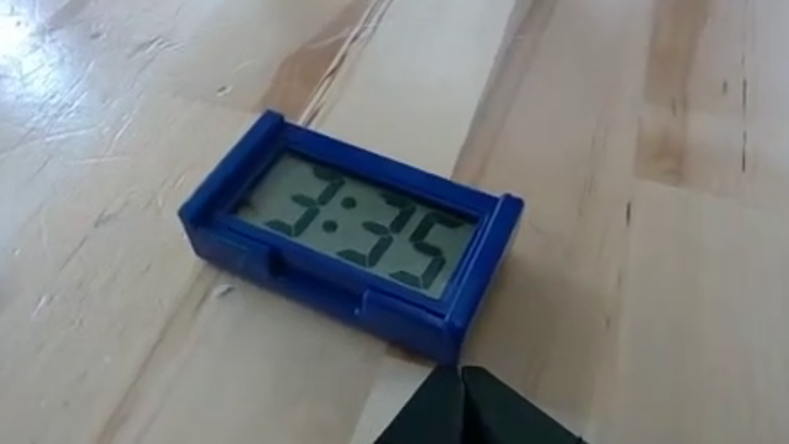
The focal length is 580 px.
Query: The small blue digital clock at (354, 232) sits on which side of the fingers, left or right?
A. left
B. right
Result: A
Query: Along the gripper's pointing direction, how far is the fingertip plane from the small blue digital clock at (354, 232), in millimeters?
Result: 5mm
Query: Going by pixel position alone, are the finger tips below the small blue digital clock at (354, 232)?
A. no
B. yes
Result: B
